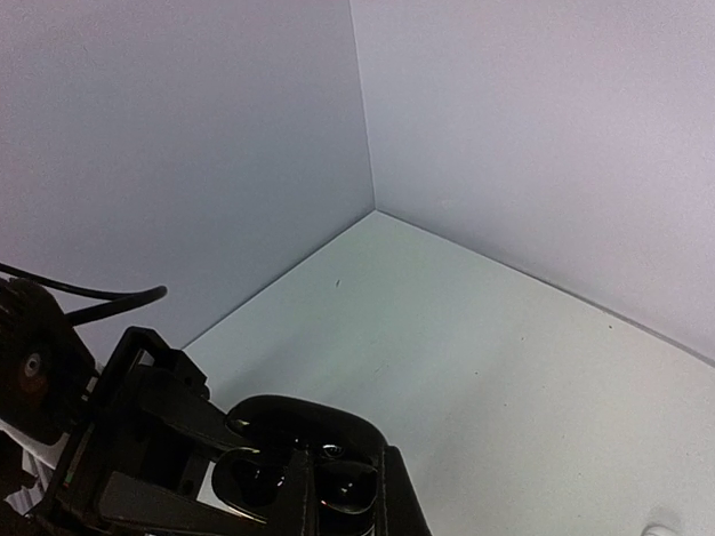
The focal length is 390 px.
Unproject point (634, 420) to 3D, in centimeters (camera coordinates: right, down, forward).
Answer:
(34.7, 18.9, 38.2)

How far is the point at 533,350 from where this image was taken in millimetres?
490

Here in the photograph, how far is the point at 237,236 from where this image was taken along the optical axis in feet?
1.866

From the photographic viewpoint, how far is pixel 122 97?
14.36 inches

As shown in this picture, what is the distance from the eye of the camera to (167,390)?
0.135 metres

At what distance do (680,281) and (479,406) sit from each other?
338 mm

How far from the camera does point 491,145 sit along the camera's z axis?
53.7cm

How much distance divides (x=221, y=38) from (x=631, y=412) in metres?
0.704

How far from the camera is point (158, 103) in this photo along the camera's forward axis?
40.0 centimetres

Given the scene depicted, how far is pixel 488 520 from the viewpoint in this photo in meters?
0.335

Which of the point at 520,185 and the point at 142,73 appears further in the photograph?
the point at 520,185

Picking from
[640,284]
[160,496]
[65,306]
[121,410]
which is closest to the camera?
[160,496]

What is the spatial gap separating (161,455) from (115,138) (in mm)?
386

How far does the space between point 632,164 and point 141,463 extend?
1.808ft

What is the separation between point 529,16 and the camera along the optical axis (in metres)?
0.381

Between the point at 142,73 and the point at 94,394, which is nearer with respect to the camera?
the point at 94,394

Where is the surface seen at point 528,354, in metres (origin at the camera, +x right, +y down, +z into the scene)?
(0.230, 0.116, 0.487)

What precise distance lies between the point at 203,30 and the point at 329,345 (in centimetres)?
45.3

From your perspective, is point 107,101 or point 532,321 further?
point 532,321

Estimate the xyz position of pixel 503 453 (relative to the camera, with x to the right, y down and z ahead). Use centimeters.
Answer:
(16.5, 20.9, 39.1)

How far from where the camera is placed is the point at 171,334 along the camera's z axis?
53.9 centimetres

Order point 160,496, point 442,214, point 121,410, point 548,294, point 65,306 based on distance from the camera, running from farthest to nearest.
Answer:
point 442,214, point 548,294, point 65,306, point 121,410, point 160,496

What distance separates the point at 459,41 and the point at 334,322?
44.1 cm
